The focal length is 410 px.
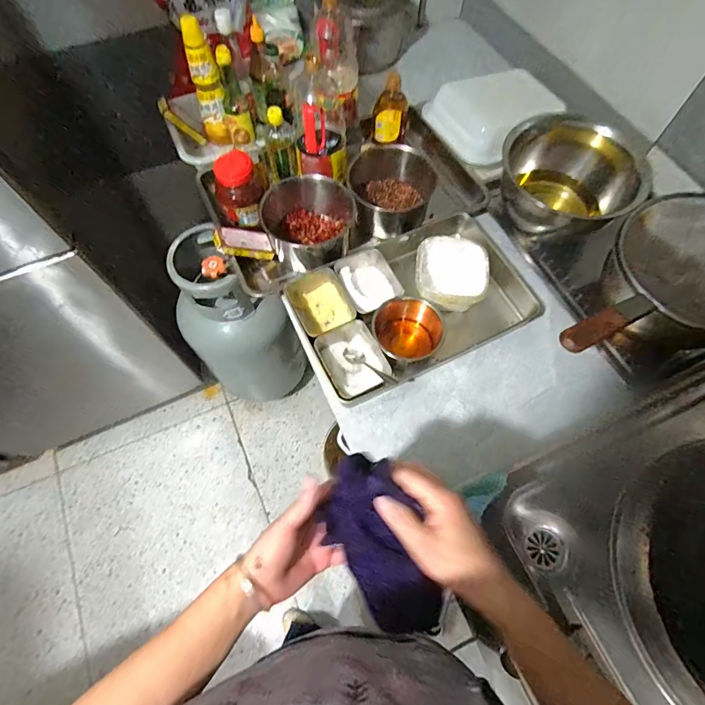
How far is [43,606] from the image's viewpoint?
1395mm

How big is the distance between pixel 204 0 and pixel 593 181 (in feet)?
4.00

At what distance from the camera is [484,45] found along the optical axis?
1481 millimetres

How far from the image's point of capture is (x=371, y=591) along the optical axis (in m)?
0.37

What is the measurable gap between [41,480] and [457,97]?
186.8 cm

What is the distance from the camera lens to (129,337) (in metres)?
1.40

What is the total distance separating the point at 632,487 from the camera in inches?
26.32

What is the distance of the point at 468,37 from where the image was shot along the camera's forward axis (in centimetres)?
148.3

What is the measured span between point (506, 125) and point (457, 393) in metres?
0.70

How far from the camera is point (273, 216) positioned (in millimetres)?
945

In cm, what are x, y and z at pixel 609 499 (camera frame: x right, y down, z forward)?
(42.4, 24.2, 68.2)

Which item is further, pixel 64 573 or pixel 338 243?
pixel 64 573

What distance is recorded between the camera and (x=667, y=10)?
0.93m

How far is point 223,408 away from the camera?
5.174 feet

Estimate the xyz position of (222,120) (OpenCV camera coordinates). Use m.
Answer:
(-0.346, -0.615, 1.098)

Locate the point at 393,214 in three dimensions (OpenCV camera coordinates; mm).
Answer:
(97, -323, 971)

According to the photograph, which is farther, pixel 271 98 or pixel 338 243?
pixel 271 98

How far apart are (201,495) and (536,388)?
3.929ft

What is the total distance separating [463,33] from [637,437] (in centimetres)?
150.4

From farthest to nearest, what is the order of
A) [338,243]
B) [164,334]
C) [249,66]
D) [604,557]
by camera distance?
[164,334] → [249,66] → [338,243] → [604,557]

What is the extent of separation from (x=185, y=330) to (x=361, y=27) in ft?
3.55

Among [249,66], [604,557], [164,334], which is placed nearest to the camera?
[604,557]

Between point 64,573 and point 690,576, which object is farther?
point 64,573
